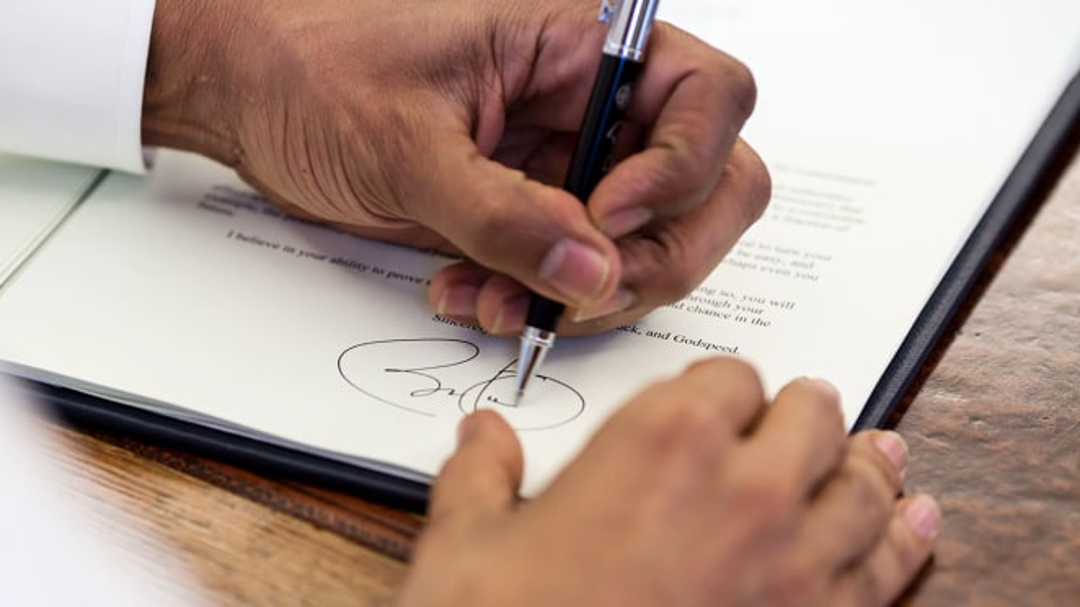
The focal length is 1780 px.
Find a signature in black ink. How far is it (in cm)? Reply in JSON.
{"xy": [454, 382], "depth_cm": 52.8}
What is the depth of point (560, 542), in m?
0.420
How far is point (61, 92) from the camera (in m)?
0.607
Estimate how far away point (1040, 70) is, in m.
0.674
